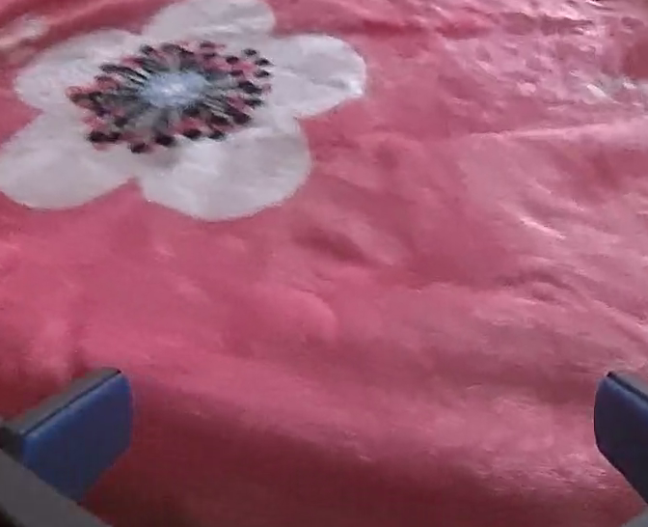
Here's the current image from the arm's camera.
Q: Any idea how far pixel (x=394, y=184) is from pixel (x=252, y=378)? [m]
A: around 0.137 m
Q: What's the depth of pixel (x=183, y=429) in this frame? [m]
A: around 0.254 m
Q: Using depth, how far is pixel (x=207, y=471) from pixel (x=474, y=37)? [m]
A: around 0.353 m
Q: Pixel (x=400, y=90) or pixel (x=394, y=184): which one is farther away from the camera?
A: pixel (x=400, y=90)
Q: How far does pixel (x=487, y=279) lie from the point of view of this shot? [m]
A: around 0.315 m
